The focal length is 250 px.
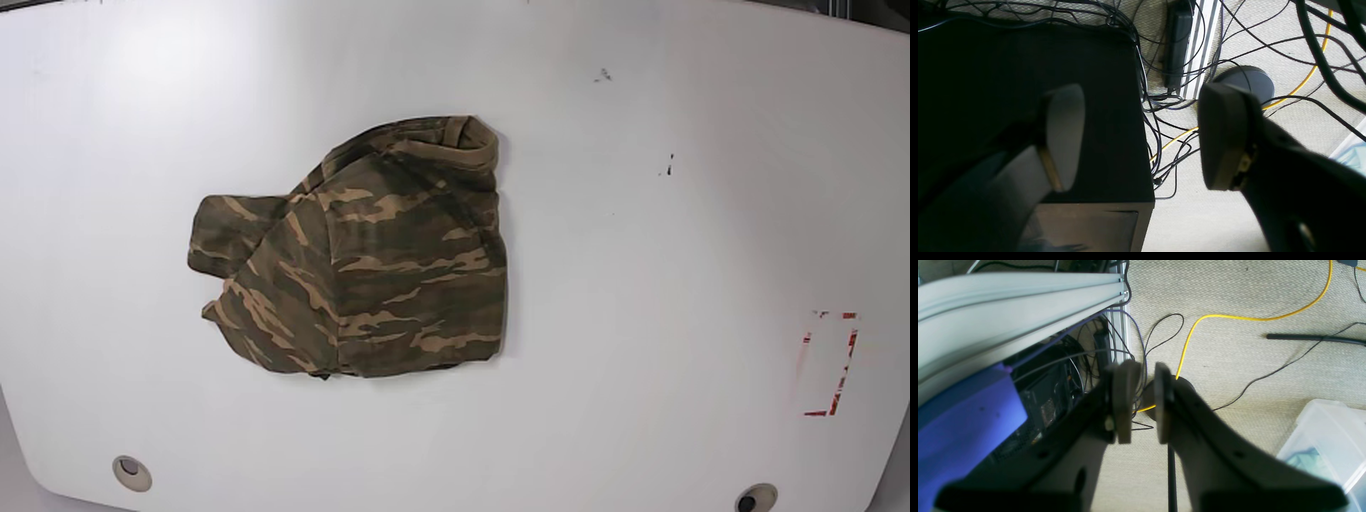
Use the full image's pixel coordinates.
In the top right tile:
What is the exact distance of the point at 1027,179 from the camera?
0.08 meters

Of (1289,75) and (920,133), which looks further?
(1289,75)

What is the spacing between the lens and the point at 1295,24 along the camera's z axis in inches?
25.06

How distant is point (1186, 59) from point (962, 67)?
46.5 centimetres

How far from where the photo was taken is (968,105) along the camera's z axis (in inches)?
13.02

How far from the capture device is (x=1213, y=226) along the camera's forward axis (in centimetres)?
137.1

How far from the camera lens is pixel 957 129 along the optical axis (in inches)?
11.66

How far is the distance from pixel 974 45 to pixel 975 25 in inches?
3.74

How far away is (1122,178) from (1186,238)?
4.474ft

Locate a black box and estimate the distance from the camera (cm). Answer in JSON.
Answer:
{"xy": [988, 99], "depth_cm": 34.5}

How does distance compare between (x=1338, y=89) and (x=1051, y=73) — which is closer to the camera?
(x=1338, y=89)

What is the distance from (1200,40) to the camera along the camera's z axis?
23.62 inches

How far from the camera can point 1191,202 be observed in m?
1.23

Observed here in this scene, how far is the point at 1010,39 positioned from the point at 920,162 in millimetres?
317

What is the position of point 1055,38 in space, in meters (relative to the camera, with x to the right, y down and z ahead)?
(-0.184, -0.189, 0.526)

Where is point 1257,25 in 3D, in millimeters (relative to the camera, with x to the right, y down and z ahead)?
(307, -267, 638)

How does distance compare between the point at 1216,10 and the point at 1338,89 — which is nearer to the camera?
the point at 1338,89

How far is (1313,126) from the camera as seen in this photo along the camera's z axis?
0.90 meters
